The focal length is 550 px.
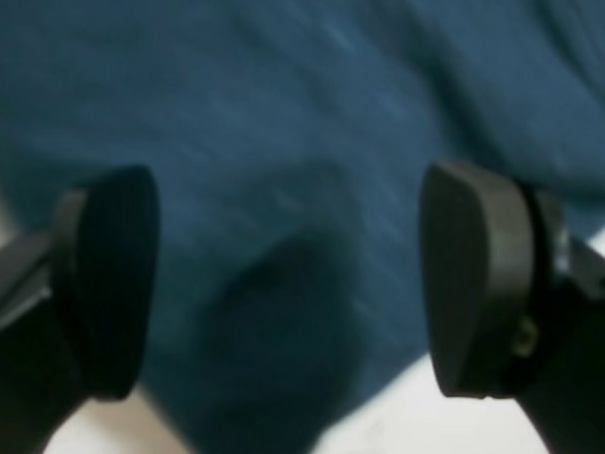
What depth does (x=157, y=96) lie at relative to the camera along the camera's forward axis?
0.495ft

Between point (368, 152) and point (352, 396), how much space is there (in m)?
0.07

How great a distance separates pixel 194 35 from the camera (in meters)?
0.15

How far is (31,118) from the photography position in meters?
0.15

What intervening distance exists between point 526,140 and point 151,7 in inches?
4.42

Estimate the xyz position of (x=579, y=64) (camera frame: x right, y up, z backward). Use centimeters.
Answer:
(8.3, 4.9, -16.4)

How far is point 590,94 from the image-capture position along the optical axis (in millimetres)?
165

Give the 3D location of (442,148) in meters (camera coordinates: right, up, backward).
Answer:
(0.042, 0.023, -0.163)

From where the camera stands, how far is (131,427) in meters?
0.16

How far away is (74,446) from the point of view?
159 mm

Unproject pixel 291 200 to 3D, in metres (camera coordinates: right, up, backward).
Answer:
(-0.003, 0.007, -0.148)

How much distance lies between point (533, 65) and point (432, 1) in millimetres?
36

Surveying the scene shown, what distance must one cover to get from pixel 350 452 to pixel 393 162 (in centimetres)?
8.9

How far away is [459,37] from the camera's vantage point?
0.511ft

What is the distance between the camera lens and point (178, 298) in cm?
13.9

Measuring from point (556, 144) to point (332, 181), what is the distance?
6.8cm

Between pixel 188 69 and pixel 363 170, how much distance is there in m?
0.06

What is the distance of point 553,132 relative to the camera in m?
0.16
